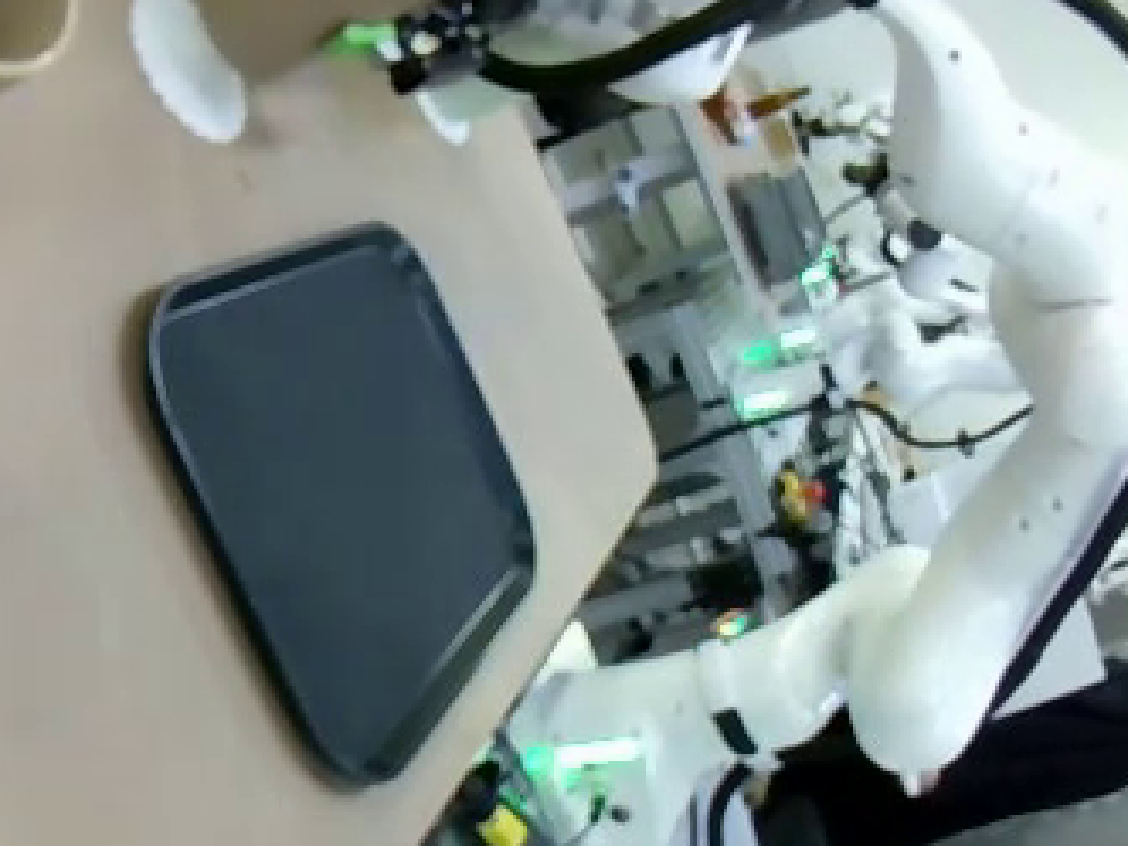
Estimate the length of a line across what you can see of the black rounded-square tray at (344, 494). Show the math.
True size ≈ 25.2 cm
Edge pixels: (253, 264), (449, 705)
Size in pixels = sqrt((449 - 253)^2 + (705 - 264)^2) = 483 px
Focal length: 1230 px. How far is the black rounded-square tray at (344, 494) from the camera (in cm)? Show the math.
Depth = focal length * true size / size in pixels = 1230 * 25.2 / 483 = 64.2 cm
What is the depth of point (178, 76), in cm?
62.8
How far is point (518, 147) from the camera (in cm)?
106.5
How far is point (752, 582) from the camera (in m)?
2.725
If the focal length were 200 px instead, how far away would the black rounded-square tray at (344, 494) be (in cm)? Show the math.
Depth = focal length * true size / size in pixels = 200 * 25.2 / 483 = 10.4 cm
